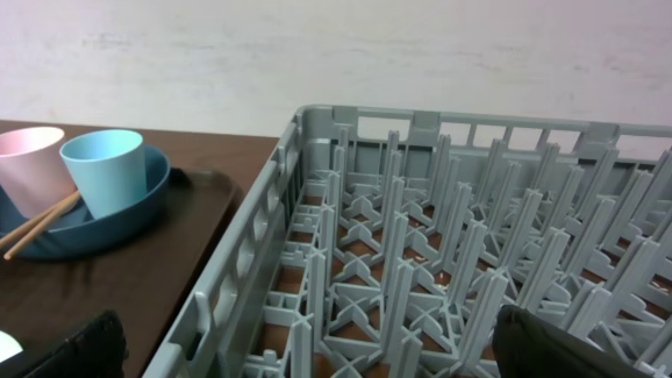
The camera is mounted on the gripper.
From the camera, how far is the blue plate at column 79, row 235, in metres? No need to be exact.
Roughly 0.34 metres from the viewpoint.

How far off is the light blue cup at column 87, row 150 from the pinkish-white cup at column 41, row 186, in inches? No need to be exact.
2 inches

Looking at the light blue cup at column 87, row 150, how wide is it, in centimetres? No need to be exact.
Probably around 7 centimetres.

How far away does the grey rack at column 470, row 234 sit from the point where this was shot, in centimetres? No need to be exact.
That's 28 centimetres.

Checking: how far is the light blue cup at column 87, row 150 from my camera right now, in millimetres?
About 385 millimetres from the camera.

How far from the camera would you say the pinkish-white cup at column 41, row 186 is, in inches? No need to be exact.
Roughly 15 inches from the viewpoint.

